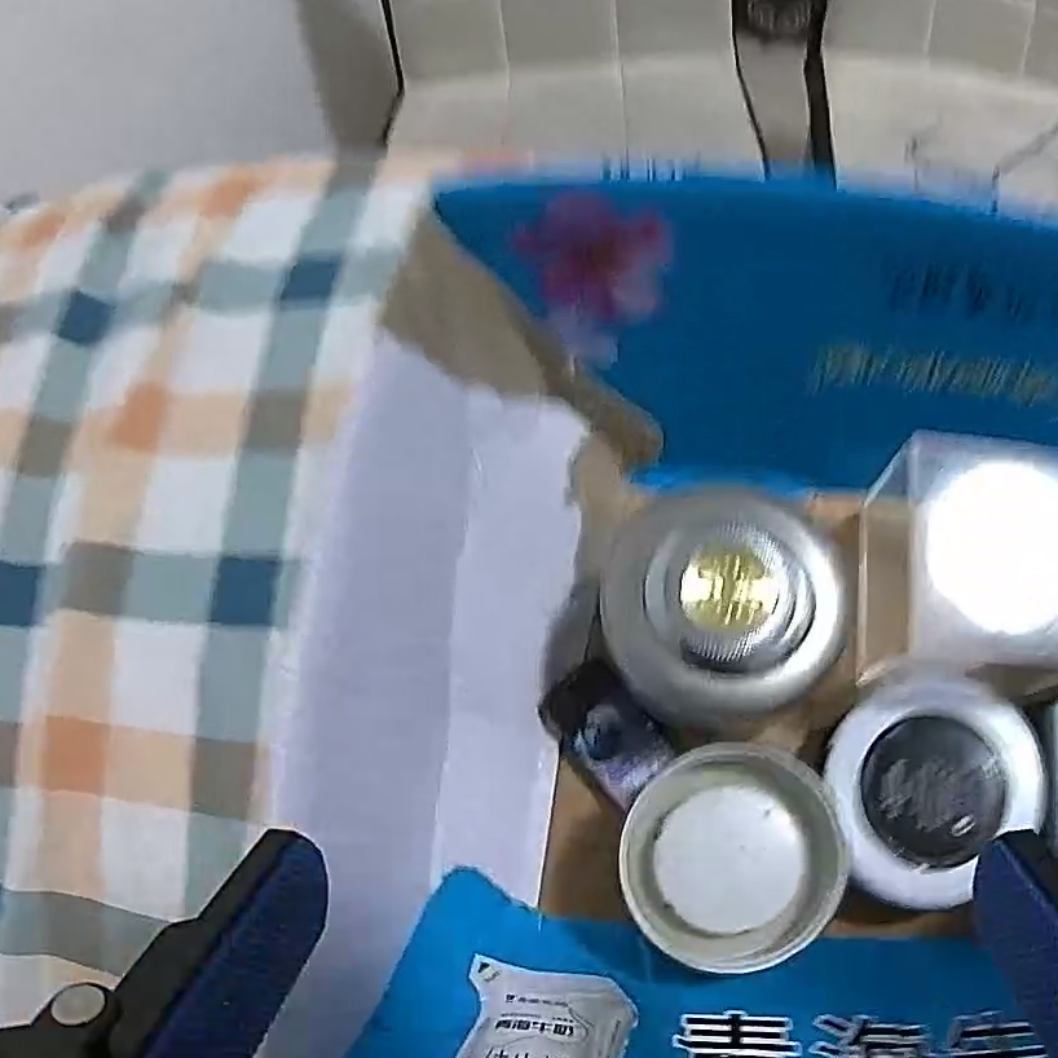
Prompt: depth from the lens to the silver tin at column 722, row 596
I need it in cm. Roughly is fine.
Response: About 21cm.

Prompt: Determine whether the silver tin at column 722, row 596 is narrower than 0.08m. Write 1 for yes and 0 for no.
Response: 1

